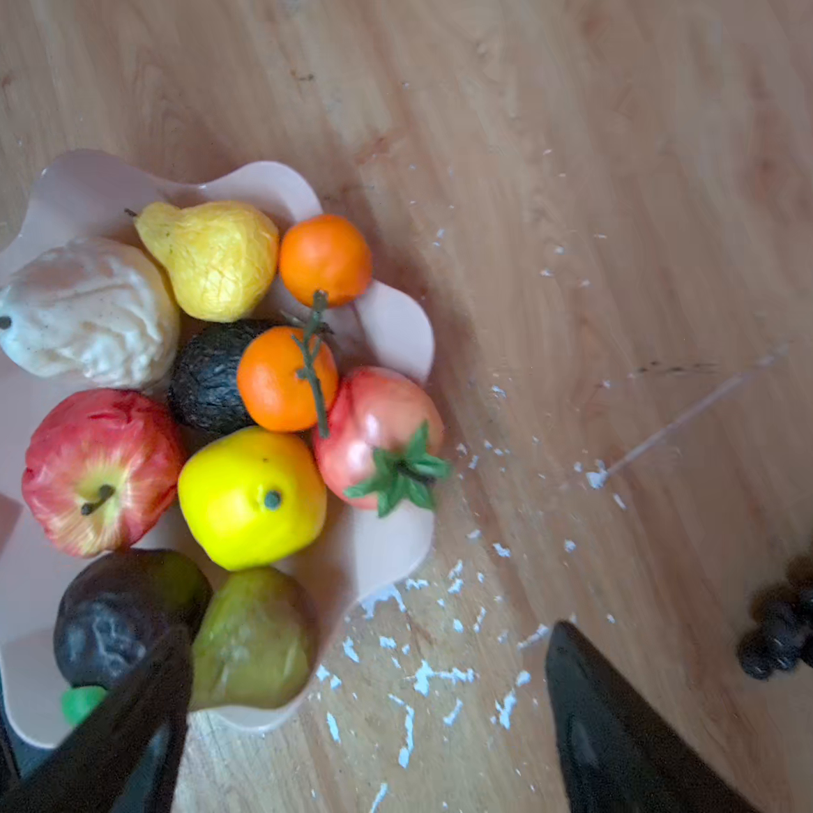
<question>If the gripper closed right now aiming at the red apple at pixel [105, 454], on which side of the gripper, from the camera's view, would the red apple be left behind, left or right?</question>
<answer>left</answer>
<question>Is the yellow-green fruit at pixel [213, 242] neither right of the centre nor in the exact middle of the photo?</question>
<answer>yes</answer>
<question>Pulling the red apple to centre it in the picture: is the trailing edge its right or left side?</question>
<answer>left</answer>
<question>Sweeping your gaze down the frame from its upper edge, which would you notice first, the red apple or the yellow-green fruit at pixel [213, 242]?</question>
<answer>the yellow-green fruit</answer>
